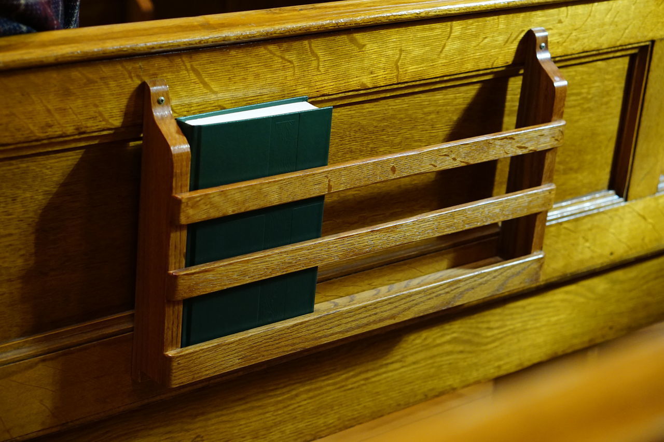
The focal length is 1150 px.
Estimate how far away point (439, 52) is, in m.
1.24
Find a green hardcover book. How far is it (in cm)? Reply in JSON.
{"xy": [257, 228], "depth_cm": 112.4}
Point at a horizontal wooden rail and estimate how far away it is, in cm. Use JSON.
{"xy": [362, 173], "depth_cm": 115.3}
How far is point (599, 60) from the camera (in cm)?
137.7
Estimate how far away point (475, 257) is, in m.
1.38
